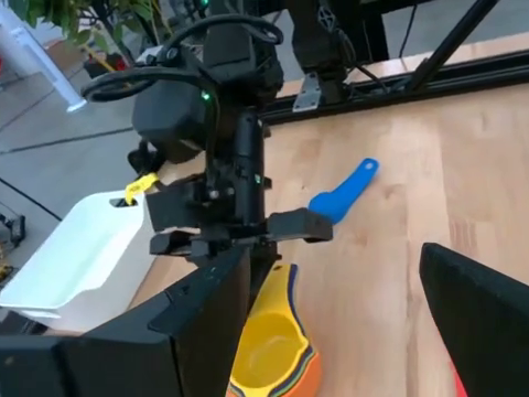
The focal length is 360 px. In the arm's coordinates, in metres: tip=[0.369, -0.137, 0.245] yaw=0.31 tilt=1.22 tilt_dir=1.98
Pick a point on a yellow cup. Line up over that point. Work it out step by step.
Yellow cup: pixel (277, 358)
Where the gripper would land: below the image
Offset right in the image: about -0.097 m
Offset up in the image: about 0.086 m
Image right, in the arm's axes = (cos(yaw), sin(yaw)) = (cos(0.31), sin(0.31)) = (0.952, 0.305)
Image up, in the arm's axes = (-sin(yaw), cos(yaw)) = (-0.305, 0.952)
Move = offset right * image right + offset up * image up = -0.097 * (0.952, 0.305) + 0.086 * (-0.305, 0.952) = (-0.119, 0.052) m
Target = tip + move = (0.369, -0.137) + (-0.119, 0.052) = (0.250, -0.085) m
Distance to move = sqrt((-0.119)^2 + 0.052^2) = 0.130 m
Lined up before moving (within 0.02 m)? 0.130 >= 0.02, so no
